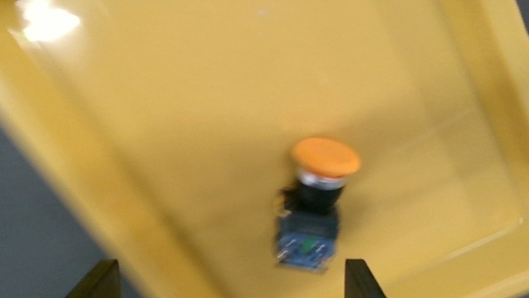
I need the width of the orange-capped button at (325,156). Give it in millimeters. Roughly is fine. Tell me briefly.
About 40 mm.

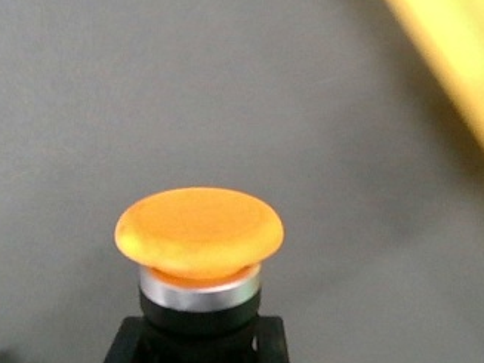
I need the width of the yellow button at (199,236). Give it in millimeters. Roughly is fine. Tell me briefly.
About 38 mm.

